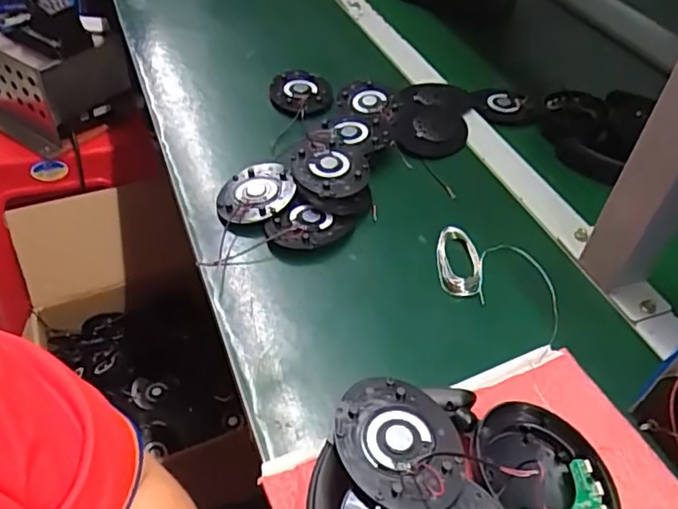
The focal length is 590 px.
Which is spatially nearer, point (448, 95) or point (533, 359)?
point (533, 359)

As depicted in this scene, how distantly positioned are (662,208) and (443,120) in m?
0.24

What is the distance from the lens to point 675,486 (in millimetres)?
364

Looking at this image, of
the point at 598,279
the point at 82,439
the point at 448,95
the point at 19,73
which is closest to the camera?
the point at 82,439

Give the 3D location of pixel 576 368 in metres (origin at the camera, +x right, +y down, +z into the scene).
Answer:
(0.166, 0.080, 0.414)

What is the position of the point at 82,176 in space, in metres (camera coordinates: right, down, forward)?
(-0.442, -0.135, 1.014)

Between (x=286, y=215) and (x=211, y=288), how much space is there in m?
0.09

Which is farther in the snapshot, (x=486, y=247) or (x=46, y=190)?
(x=46, y=190)

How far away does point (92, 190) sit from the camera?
3.351 ft

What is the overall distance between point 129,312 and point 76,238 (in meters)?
0.16

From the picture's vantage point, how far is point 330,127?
57.5 centimetres

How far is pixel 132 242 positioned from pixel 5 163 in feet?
0.80

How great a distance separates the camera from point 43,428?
0.27m

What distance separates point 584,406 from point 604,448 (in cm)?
3.0

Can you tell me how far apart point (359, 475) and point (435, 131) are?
14.53 inches

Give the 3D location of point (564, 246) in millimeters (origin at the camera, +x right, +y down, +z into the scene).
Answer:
(193, -7, 507)

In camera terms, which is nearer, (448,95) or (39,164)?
(448,95)

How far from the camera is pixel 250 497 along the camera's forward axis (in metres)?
0.65

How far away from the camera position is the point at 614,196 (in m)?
0.43

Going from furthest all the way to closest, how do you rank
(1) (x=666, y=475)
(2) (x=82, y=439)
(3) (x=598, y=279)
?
(3) (x=598, y=279)
(1) (x=666, y=475)
(2) (x=82, y=439)

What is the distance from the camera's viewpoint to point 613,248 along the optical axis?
458 millimetres

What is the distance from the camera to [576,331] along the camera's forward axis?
1.646 ft

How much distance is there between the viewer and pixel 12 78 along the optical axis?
0.95 meters
